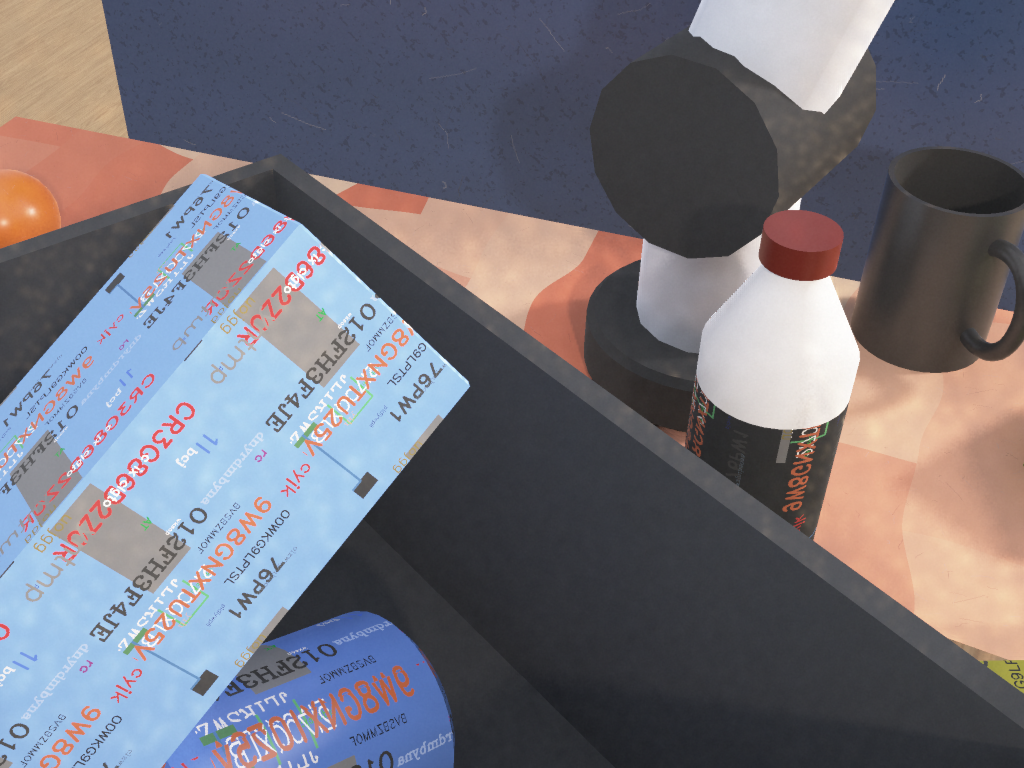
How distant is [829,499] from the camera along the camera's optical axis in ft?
1.975

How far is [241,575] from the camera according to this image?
1.006 feet

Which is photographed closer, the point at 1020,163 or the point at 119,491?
the point at 119,491

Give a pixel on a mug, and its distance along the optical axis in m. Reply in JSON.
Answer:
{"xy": [942, 261], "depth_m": 0.639}

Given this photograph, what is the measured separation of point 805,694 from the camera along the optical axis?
36.0 centimetres

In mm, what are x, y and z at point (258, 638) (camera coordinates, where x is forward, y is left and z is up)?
(315, 66, -67)

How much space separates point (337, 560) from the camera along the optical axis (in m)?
0.558

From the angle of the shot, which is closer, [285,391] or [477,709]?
[285,391]

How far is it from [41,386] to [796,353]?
10.84 inches

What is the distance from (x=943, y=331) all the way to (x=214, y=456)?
0.487m

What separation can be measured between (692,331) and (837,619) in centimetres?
30.6

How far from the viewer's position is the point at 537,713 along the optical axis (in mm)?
495

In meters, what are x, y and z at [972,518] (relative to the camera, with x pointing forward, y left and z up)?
(0.594, -0.226, -0.066)

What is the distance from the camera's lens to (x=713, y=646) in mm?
388

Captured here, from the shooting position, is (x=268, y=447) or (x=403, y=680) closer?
(x=268, y=447)

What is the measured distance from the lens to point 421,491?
0.515 meters

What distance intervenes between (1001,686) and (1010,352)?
0.371m

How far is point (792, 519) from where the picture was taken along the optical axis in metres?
0.513
